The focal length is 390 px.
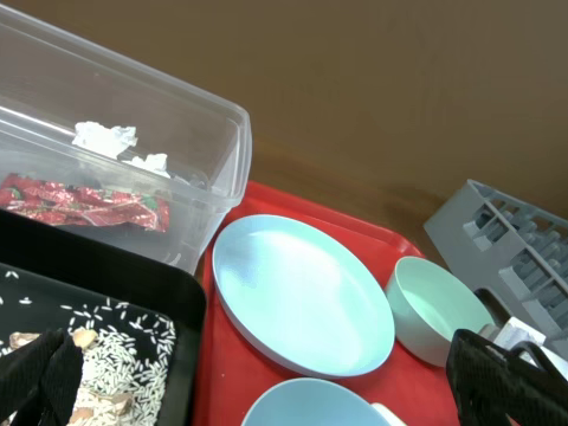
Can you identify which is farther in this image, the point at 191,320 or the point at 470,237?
the point at 470,237

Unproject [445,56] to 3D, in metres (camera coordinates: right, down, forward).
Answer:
(0.232, -0.226, 0.563)

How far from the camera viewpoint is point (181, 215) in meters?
0.254

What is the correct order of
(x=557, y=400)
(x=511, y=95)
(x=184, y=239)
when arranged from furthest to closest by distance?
(x=511, y=95)
(x=184, y=239)
(x=557, y=400)

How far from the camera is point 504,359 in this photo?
0.252 feet

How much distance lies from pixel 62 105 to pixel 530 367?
0.429 meters

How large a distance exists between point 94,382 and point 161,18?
456 millimetres

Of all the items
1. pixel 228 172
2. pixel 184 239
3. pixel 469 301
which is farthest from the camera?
pixel 469 301

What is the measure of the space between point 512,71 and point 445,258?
29.7 centimetres

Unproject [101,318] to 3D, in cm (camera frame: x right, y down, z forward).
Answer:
(-12.6, 7.3, 25.7)

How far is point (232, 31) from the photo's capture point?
51.5cm

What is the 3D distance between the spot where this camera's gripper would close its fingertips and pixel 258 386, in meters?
0.202

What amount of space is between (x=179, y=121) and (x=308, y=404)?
11.45 inches

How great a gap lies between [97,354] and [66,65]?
0.905ft

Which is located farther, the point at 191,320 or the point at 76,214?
the point at 191,320

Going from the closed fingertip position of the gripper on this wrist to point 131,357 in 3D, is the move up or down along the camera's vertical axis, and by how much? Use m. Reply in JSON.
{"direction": "down", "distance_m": 0.061}

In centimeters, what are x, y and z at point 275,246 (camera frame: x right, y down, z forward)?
(-1.0, 3.6, 40.8)

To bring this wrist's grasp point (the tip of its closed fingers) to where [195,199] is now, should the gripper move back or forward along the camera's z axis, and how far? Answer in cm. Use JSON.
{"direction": "forward", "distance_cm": 15.0}

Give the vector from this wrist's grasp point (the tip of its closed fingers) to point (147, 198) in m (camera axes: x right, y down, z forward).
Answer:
(-0.083, -0.044, 0.149)

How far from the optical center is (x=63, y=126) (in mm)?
387

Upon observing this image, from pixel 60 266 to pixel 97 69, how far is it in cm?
20.5

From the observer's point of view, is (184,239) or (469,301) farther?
(469,301)

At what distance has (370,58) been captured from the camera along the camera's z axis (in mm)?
554

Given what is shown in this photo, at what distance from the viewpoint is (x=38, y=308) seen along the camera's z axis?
0.242m

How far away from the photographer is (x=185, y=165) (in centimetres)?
42.4

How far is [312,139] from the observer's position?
61.8 centimetres

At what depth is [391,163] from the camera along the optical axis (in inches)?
25.91
